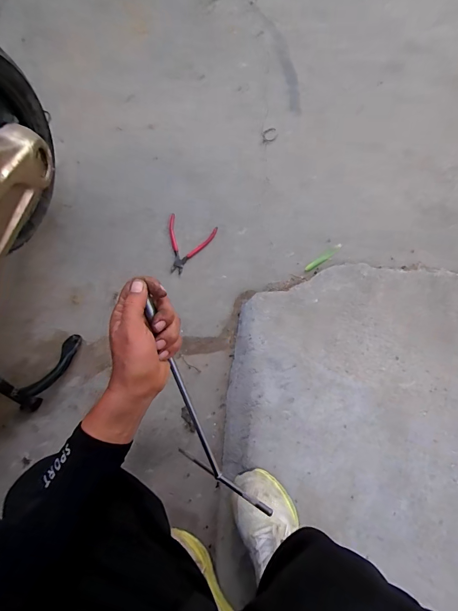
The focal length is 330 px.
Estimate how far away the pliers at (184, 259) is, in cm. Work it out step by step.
Edges: (172, 213), (172, 273)
Real size parallel to the image plane ≈ 14.2 cm
Apparent size = 273 - 213 = 60 px
Distance from the camera = focal length × real size / apparent size = 330 × 14.2 / 60 = 78.1 cm
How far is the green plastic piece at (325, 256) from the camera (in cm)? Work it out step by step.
Edges: (304, 272), (341, 246)
Real size parallel to the image plane ≈ 10.8 cm
Apparent size = √((341 - 304)² + (272 - 246)²) = 45 px
Distance from the camera = focal length × real size / apparent size = 330 × 10.8 / 45 = 79.2 cm
